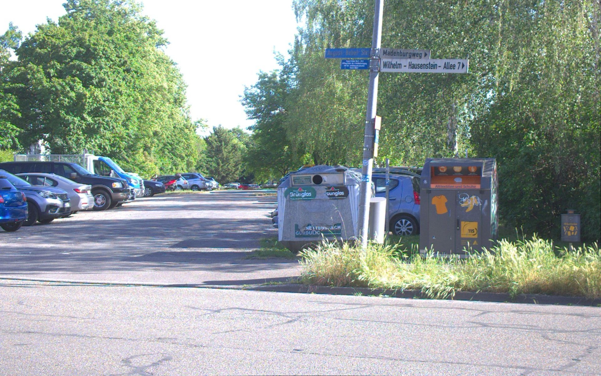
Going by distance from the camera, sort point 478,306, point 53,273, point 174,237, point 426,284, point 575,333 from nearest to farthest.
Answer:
point 575,333
point 478,306
point 426,284
point 53,273
point 174,237

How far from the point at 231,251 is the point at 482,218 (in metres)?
5.31

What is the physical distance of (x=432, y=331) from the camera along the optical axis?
11296 millimetres

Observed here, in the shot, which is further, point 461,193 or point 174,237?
point 174,237

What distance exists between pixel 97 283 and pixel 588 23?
8.93 m

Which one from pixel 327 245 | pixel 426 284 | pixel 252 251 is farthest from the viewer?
pixel 252 251

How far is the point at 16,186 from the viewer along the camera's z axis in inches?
1047

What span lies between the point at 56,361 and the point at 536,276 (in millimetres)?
7743

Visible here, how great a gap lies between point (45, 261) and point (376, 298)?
7.23 meters

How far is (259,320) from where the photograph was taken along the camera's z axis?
39.5ft

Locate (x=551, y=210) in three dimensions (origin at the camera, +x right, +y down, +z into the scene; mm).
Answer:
(5427, 561, 23003)

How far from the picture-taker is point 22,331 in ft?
35.1

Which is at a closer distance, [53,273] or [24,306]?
[24,306]

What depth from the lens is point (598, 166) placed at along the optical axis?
20.0 metres

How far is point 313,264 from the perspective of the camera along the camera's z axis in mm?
15825

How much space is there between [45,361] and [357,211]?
1054 cm

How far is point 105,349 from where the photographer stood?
377 inches

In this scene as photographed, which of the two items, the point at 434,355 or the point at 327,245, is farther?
the point at 327,245

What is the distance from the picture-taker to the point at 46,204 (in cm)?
2989

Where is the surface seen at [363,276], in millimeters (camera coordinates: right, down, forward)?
(936, 1312, 15413)

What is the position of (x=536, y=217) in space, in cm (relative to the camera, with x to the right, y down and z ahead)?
(508, 70, 2288)

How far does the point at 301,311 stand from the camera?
509 inches

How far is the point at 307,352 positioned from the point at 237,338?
3.66 ft
